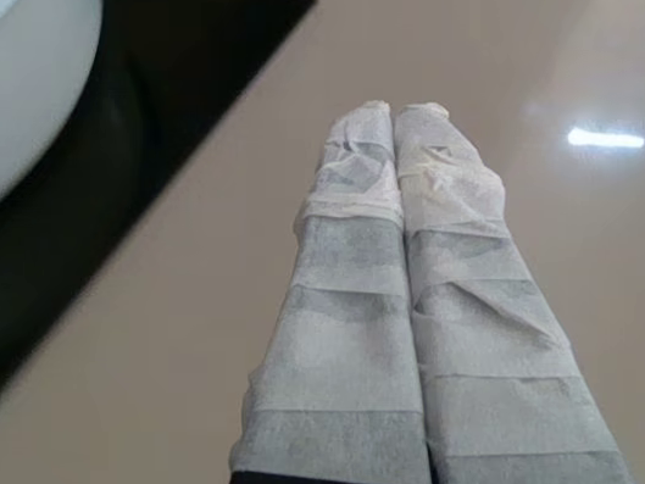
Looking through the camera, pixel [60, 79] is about 16.2 in away.
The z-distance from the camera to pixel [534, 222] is 16.5 in.
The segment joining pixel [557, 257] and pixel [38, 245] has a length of 10.3 in.
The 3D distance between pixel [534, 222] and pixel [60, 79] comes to 10.3 in.
